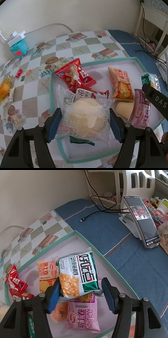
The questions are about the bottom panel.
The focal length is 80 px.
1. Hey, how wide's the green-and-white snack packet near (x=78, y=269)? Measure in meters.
0.049 meters
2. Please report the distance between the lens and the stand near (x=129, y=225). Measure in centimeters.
22.9 centimeters
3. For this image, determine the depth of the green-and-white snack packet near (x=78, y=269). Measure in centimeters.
11.0 centimeters
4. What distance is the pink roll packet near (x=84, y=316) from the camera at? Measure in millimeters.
107 millimeters
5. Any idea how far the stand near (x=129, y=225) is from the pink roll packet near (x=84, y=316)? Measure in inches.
10.8 inches
